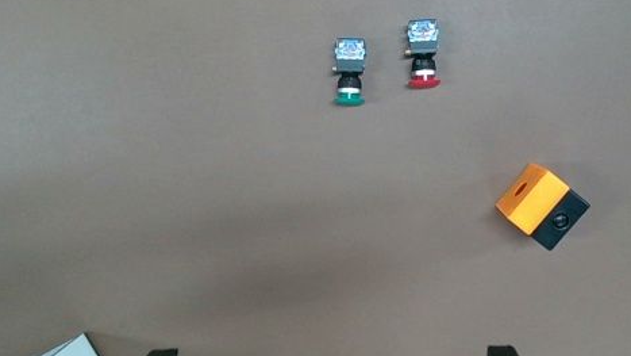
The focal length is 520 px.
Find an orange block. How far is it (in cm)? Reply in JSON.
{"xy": [534, 194], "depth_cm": 59.5}
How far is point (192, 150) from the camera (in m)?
0.69
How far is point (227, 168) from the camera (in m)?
0.69
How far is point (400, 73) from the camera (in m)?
0.66
